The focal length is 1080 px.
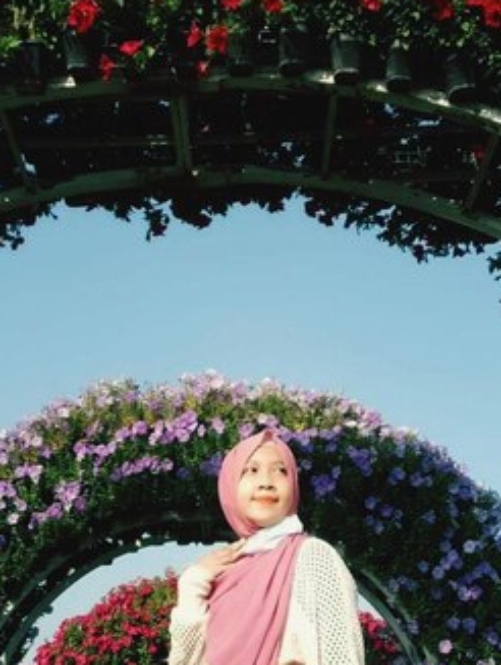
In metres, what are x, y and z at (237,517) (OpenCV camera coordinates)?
(-0.04, 0.50, 2.88)

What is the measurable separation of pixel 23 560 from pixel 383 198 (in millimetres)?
3581

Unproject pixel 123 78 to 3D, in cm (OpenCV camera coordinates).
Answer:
(-49, -97, 422)

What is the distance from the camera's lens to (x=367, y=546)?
7.09m

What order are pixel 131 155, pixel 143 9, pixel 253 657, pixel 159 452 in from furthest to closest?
pixel 159 452 → pixel 131 155 → pixel 143 9 → pixel 253 657

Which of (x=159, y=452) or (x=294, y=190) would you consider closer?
(x=294, y=190)

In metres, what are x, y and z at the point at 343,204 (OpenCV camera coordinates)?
(0.43, -0.60, 5.14)

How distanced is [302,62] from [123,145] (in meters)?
0.94

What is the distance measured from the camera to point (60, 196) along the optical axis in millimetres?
4809

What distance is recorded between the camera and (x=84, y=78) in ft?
13.8

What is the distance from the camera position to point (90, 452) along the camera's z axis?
272 inches

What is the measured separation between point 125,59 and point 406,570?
4196mm

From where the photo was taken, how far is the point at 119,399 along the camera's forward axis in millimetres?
7114

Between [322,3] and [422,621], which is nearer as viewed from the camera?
[322,3]

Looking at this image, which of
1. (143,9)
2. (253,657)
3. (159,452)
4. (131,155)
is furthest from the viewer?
(159,452)

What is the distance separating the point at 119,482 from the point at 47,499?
51cm

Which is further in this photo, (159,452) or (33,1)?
(159,452)

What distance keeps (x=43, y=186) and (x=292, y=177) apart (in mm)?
1092

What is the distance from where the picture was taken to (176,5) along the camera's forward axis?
13.4ft

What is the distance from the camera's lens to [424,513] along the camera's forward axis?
23.1 ft

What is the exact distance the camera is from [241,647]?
252 cm

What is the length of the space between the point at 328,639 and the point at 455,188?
296 cm

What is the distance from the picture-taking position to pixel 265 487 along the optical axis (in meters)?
2.83
